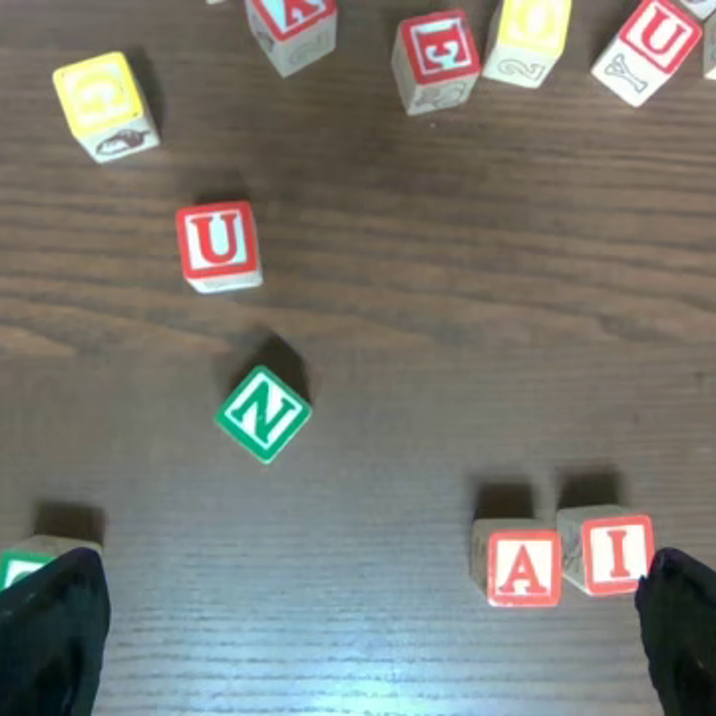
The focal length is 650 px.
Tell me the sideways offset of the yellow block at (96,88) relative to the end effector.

0.111 m to the left

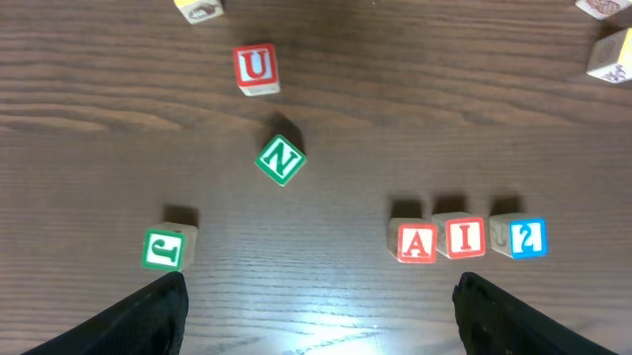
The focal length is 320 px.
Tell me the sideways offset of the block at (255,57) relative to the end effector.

0.047 m to the left

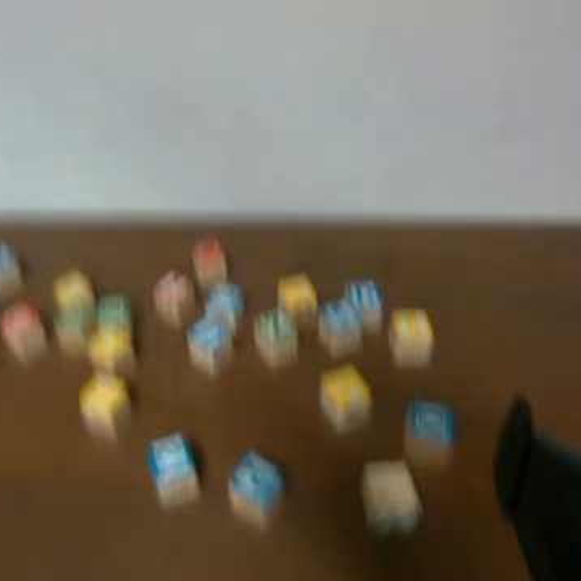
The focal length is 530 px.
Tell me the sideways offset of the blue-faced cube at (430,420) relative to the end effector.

0.154 m to the right

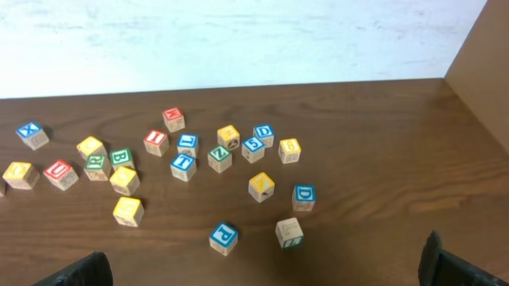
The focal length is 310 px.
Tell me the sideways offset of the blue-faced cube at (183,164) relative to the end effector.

0.131 m to the left

